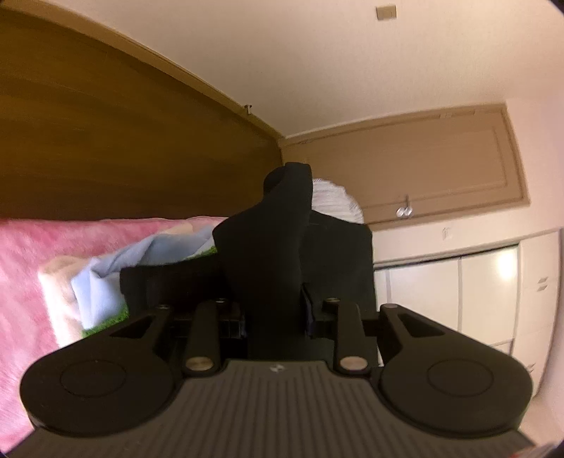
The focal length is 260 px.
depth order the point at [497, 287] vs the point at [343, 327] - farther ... The point at [497, 287].
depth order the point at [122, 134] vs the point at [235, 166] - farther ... The point at [235, 166].
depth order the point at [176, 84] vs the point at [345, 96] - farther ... The point at [345, 96].
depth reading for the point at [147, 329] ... 3.2 inches.
